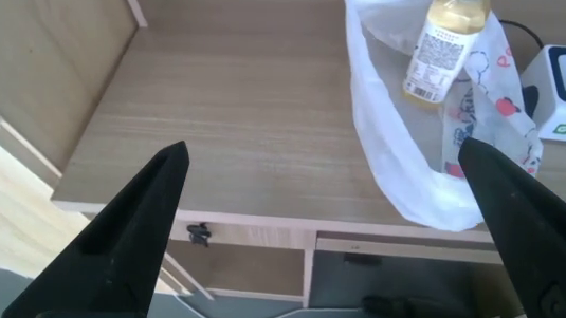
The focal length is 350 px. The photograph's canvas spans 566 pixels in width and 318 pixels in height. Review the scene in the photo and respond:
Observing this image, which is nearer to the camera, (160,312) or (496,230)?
(496,230)

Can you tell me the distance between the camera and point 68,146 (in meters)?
0.47

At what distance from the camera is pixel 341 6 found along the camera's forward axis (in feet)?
2.05

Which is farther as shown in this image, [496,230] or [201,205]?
[201,205]

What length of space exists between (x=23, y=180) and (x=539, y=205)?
0.53 meters

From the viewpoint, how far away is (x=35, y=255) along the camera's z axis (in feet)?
2.64

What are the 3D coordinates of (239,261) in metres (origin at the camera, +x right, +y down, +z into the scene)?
(-0.117, 0.286, 0.966)

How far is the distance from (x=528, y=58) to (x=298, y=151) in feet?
1.32

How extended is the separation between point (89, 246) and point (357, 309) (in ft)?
3.41

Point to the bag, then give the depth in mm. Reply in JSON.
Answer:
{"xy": [406, 171], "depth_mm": 333}

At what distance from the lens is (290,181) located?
421mm

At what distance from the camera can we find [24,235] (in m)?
0.66

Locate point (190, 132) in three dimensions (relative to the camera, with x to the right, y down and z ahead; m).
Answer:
(-0.120, -0.034, 0.466)

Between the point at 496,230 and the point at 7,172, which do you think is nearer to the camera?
the point at 496,230

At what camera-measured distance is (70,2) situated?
1.469 ft

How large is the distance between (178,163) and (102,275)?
0.05 metres

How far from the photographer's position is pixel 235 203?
405 millimetres

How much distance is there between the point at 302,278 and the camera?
93.9 centimetres
